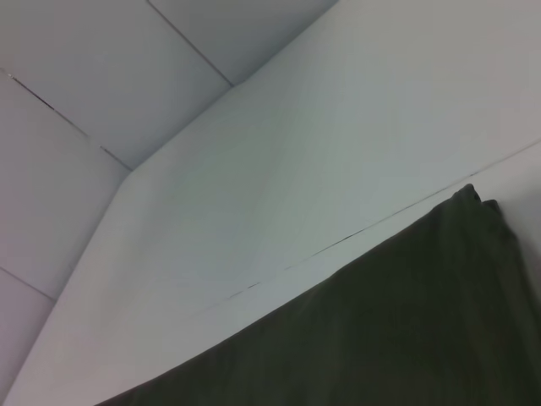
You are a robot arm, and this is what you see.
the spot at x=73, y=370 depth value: 0.70 m
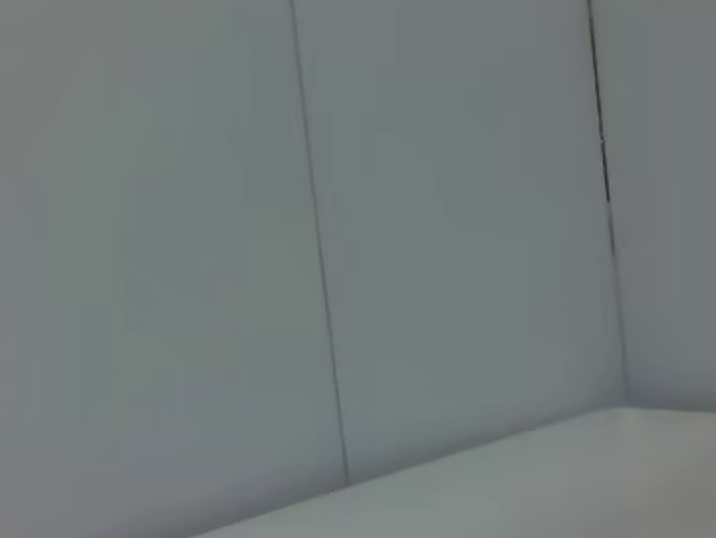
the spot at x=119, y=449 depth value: 0.97 m
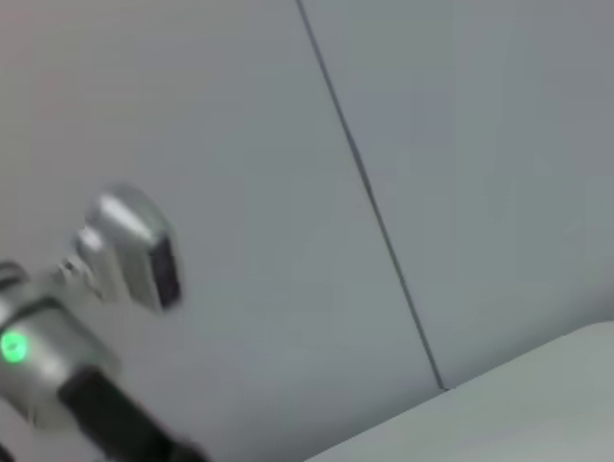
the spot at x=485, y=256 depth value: 0.89 m
